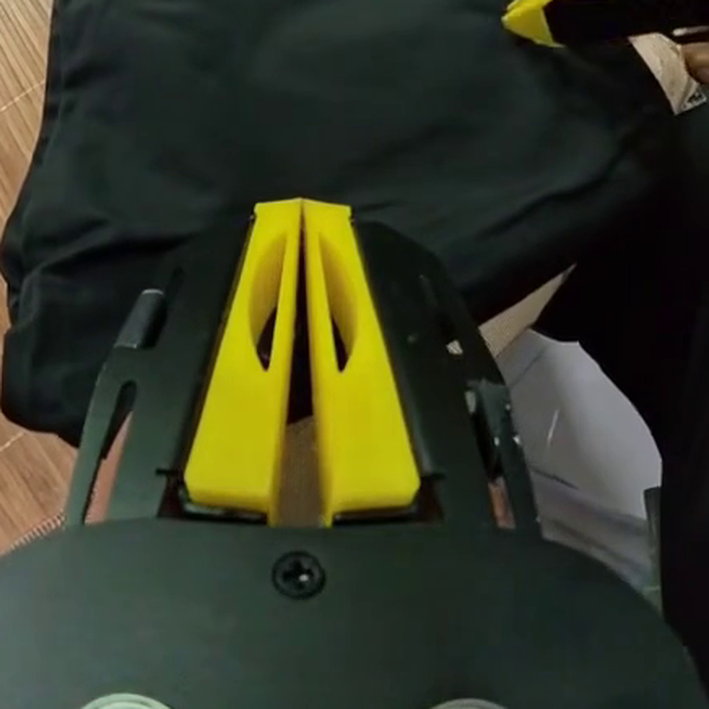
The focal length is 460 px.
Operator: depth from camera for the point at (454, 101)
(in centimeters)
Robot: around 20.7 centimetres
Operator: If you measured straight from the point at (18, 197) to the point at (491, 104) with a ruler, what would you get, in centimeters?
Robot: around 24.9 centimetres
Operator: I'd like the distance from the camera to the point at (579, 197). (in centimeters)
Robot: around 21.6 centimetres
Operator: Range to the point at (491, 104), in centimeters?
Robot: around 21.1 centimetres
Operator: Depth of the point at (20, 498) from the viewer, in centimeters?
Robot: around 18.7 centimetres
